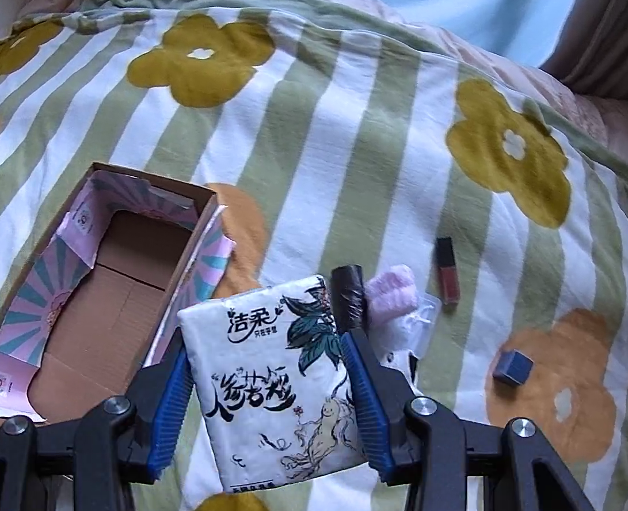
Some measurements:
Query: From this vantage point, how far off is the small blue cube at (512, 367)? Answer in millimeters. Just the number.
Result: 382
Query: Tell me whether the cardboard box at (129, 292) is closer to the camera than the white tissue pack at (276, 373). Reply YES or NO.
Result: NO
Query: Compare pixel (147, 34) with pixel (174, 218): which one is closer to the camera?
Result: pixel (174, 218)
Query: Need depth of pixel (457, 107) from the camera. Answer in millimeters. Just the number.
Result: 528
